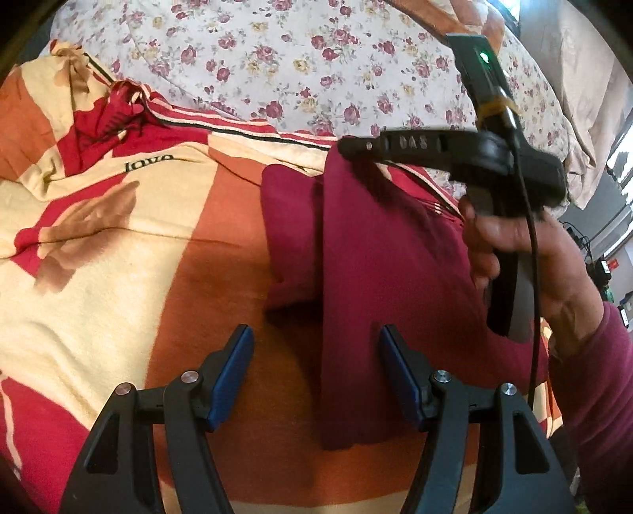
Distance from camera to the spot at 323,66 minus distance to the spot at 488,369: what is it?
A. 2.6 inches B. 5.3 inches
B
Distance from camera to the dark red garment at 379,253 minus distance to the spot at 447,387: what is it?
A. 1.4 inches B. 5.5 inches C. 2.2 inches D. 3.4 inches
D
Distance from camera to the spot at 273,139 minus distance to the spot at 260,332: what is it?
A. 39.9 inches B. 11.2 inches C. 21.1 inches D. 5.9 inches
D
Distance from camera to the spot at 167,81 minus distance to the spot at 380,365: what is it?
A. 4.2 inches B. 9.0 inches
A
need distance the dark red garment at 379,253 to the spot at 488,369
A. 4.6 inches B. 8.7 inches
A
Between the spot at 323,66 and the spot at 167,81, how far is it?
A. 8.8 inches B. 14.9 inches C. 5.2 inches
A
